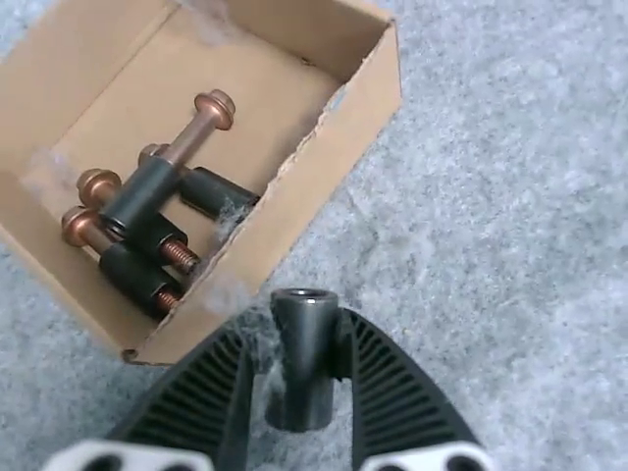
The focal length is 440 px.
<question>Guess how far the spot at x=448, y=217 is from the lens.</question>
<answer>7.3 inches.</answer>
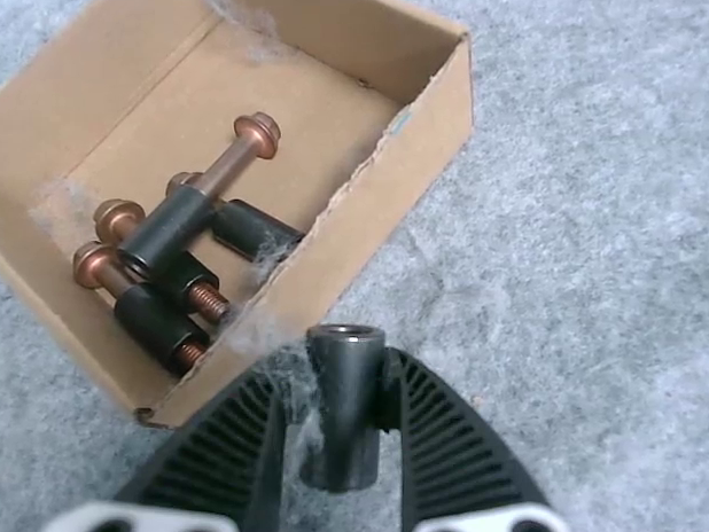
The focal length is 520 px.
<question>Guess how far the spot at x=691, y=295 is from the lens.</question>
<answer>6.4 inches.</answer>
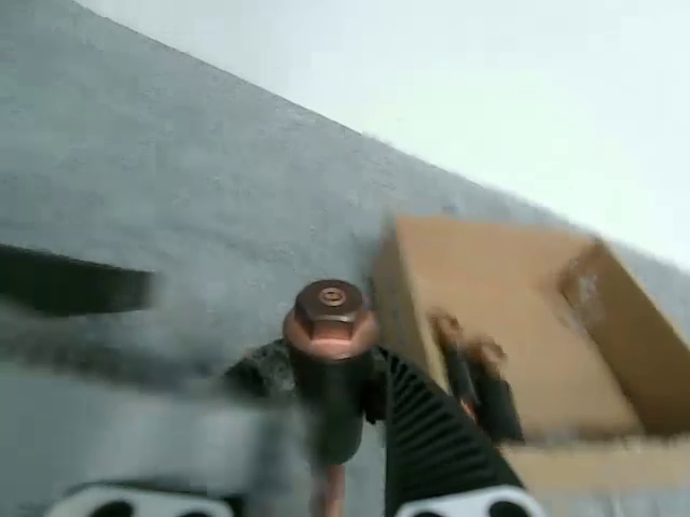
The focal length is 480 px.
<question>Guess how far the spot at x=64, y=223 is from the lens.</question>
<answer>11.6 inches.</answer>
